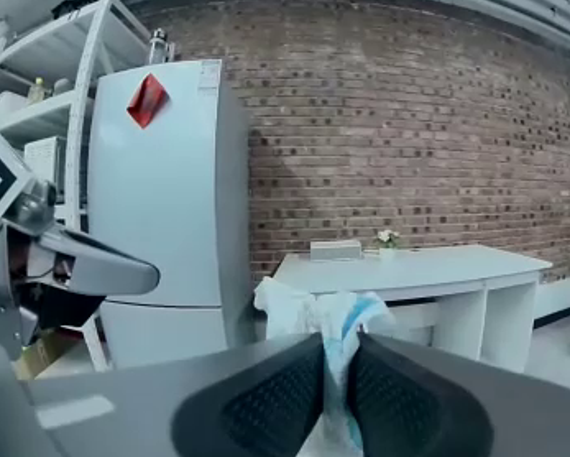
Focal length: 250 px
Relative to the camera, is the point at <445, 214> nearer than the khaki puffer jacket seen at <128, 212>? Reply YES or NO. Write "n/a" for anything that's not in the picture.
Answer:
n/a
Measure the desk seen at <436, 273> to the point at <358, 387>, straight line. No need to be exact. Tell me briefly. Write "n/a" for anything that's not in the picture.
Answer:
Close to 3 feet.
